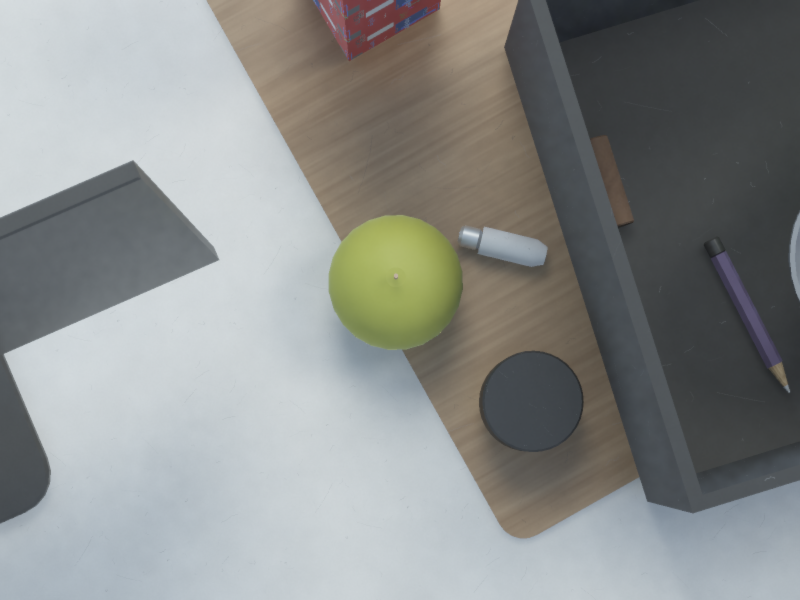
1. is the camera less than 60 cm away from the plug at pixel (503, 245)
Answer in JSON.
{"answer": false}
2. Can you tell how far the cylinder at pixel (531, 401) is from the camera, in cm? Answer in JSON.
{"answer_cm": 108.8}
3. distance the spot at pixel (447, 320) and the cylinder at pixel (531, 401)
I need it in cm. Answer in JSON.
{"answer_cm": 7.0}
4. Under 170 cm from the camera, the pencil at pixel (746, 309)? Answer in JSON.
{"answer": true}
